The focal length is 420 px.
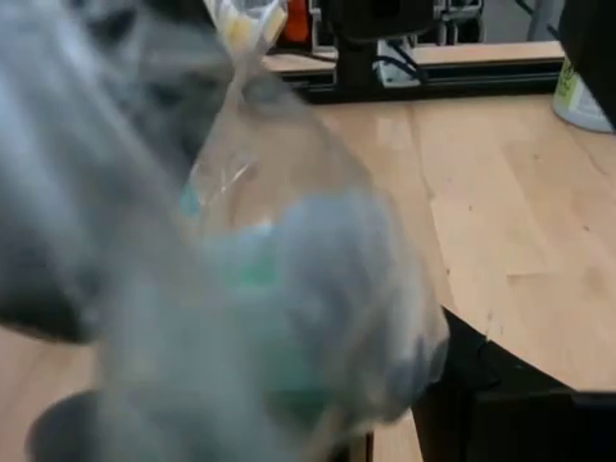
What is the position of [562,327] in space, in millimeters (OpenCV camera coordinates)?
(181, 69, 277)

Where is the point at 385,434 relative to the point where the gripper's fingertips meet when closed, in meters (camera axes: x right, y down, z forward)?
(0.026, 0.102, 0.134)

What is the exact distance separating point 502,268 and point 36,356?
1.172ft

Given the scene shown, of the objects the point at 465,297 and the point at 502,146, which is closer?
the point at 465,297

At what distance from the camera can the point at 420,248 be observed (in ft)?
1.140

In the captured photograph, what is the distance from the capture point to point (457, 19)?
1.906 metres

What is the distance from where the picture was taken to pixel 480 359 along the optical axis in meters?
0.064

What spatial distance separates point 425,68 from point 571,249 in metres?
0.347

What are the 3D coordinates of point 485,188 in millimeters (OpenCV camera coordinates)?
(177, -43, 397)

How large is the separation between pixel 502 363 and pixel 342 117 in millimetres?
494

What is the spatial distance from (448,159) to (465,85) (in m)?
0.156

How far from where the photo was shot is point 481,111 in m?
0.507

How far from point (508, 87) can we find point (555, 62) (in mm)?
93

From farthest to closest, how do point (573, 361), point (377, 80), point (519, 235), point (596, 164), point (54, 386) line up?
point (377, 80)
point (596, 164)
point (519, 235)
point (54, 386)
point (573, 361)

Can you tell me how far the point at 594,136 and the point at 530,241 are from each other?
0.207 metres

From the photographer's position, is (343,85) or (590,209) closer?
(590,209)

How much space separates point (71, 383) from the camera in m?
0.293

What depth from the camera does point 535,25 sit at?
2.220 metres

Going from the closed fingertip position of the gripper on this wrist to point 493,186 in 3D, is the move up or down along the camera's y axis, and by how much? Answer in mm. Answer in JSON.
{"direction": "up", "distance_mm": 63}

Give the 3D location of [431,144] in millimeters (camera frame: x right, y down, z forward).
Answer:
(142, -99, 463)

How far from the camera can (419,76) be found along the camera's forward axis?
536 mm

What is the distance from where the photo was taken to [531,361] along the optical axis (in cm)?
26.2

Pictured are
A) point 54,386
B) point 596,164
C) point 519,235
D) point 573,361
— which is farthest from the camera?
point 596,164

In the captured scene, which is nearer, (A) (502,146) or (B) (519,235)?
(B) (519,235)

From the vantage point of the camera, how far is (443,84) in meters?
0.531

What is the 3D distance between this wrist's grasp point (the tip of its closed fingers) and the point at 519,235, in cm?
29.0

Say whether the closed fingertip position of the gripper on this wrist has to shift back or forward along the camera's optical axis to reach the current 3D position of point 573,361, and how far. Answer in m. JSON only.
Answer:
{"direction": "forward", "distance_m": 0.150}
